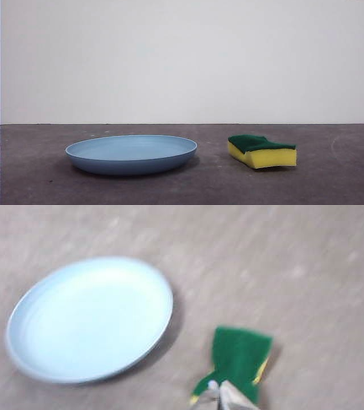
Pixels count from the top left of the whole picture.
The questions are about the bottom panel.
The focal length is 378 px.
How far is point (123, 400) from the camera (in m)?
0.422
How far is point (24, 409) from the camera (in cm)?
42.0
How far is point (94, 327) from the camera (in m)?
0.486
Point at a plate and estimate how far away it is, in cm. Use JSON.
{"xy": [90, 319], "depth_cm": 49.5}
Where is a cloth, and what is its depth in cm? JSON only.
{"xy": [238, 356], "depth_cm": 41.0}
